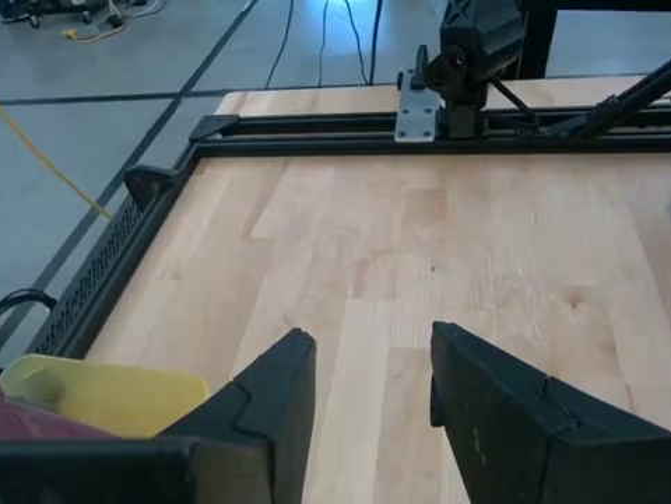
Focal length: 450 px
> left or right: which way must the yellow bin located at (129, 399) shift to be centred horizontally in the frame?
1: right
2: left
1
> With a forward move of 0.5 m, do the fingertips end up short of where they'd be level with the yellow bin located at (129, 399)?
1: No
2: Yes
1
